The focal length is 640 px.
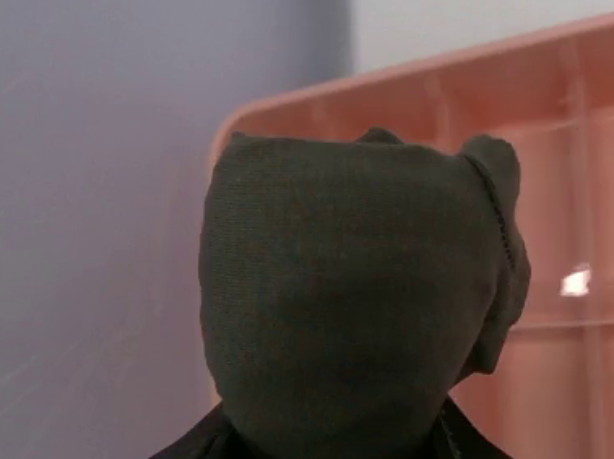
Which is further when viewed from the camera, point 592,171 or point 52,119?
point 592,171

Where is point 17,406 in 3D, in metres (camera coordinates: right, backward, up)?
(-0.093, -0.211, -0.058)

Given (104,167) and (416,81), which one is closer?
(104,167)

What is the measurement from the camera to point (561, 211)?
0.989 feet

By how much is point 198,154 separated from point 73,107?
66mm

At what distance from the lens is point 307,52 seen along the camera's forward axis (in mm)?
385

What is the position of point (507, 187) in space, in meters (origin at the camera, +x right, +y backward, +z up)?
(0.035, -0.110, 0.007)

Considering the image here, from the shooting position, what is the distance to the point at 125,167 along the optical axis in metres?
0.26

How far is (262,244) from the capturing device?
0.10 m

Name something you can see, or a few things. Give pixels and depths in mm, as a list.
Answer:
- underwear (345, 318): 96 mm

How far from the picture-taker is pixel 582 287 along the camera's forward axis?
0.29 m

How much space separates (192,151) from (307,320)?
21.1cm

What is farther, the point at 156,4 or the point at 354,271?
the point at 156,4

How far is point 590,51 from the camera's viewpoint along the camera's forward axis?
0.834ft

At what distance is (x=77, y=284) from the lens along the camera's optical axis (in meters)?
0.23

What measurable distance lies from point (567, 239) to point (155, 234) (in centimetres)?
19.2

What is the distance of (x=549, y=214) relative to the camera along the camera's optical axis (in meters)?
0.30

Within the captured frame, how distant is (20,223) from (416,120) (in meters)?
0.18
